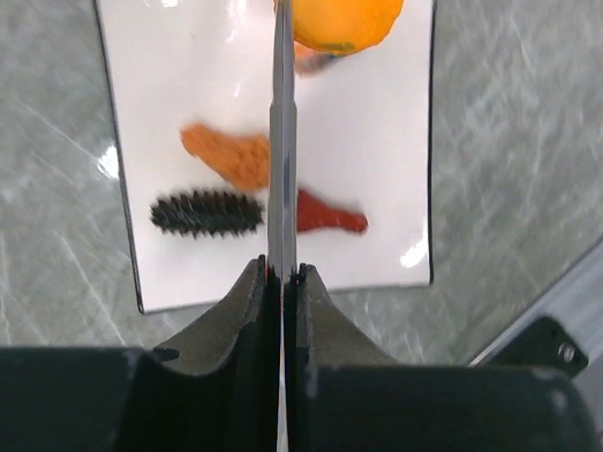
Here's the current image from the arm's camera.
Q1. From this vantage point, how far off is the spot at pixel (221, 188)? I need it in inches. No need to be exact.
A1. 12

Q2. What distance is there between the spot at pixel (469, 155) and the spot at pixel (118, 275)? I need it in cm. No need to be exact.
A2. 28

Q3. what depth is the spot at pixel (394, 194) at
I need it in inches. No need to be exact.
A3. 13

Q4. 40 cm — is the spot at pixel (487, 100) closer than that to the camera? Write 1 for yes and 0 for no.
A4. 1

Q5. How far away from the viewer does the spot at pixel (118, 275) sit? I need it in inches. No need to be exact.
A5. 13

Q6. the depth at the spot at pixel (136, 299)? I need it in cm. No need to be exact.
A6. 34

